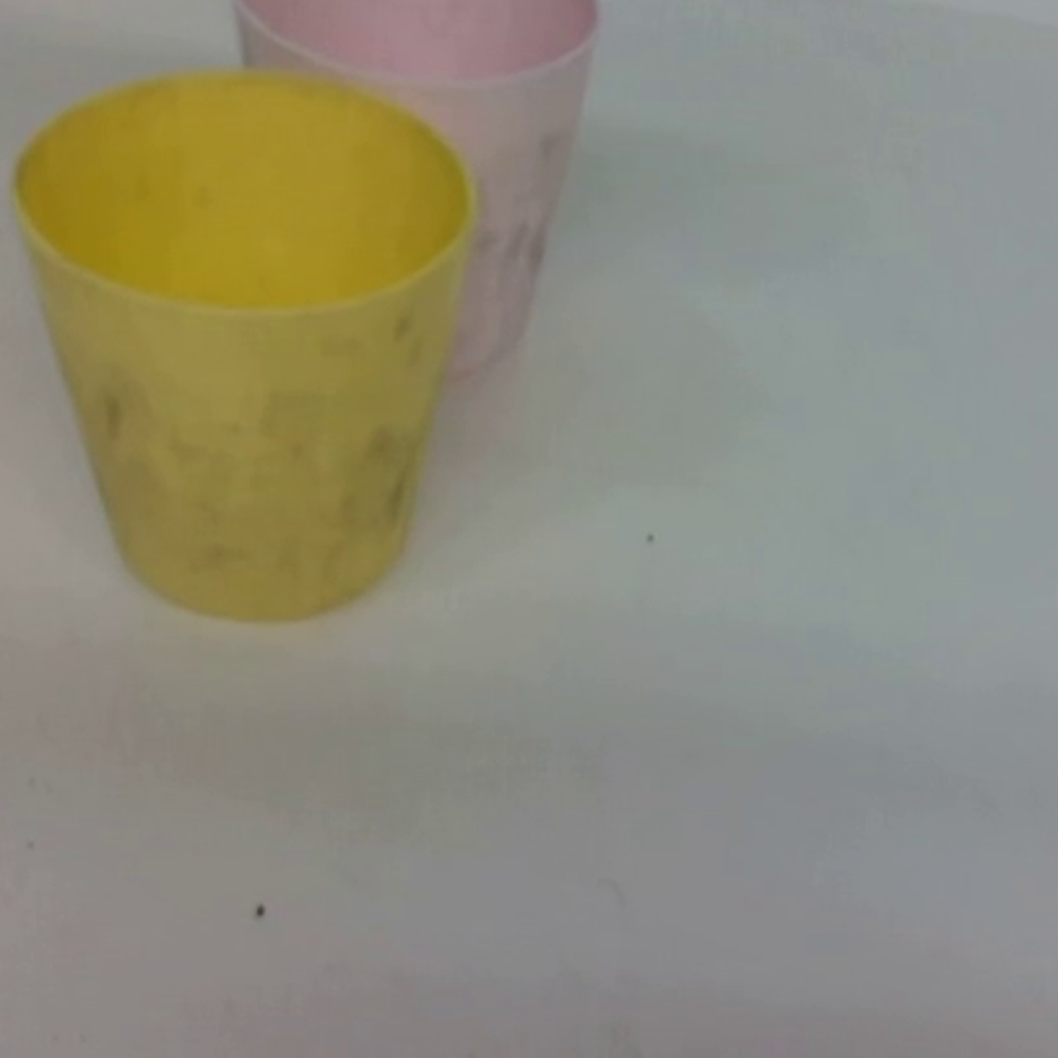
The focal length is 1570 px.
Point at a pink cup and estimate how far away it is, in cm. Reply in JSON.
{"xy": [445, 16], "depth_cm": 37.1}
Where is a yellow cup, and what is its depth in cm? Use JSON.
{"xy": [250, 232], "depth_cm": 31.4}
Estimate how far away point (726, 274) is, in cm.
42.5
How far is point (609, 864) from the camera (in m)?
0.28
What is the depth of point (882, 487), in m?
0.37
